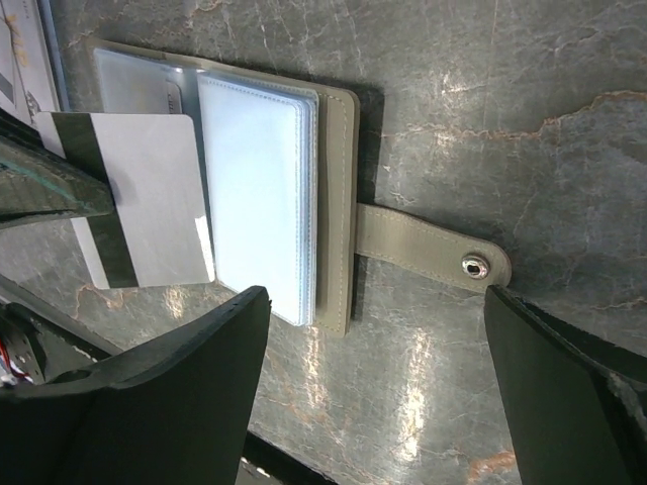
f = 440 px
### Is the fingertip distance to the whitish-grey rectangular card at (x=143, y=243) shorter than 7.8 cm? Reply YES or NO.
NO.

